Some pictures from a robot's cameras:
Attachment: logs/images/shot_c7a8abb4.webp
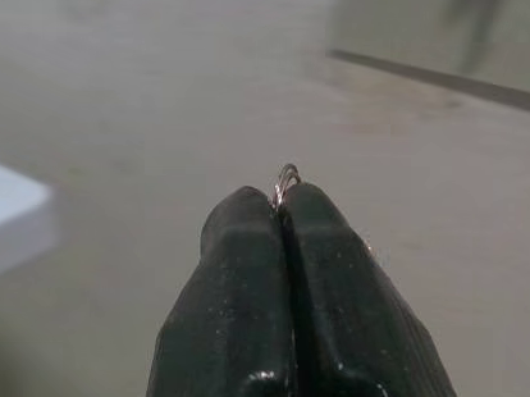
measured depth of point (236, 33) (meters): 0.398
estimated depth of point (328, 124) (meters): 0.384
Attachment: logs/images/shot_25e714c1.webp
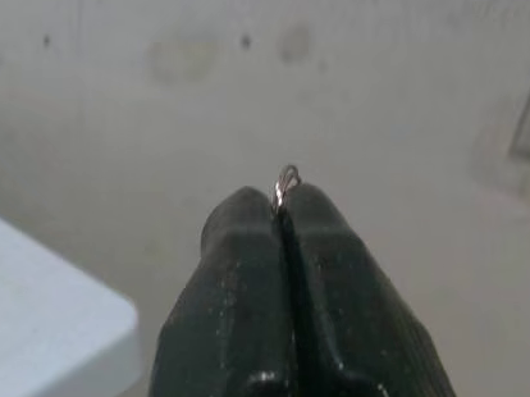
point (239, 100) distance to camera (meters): 0.384
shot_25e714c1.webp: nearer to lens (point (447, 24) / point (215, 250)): point (215, 250)
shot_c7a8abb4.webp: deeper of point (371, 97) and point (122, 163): point (122, 163)
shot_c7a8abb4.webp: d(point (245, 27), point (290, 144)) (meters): 0.096
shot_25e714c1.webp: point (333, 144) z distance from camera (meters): 0.351
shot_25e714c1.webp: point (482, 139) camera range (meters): 0.296
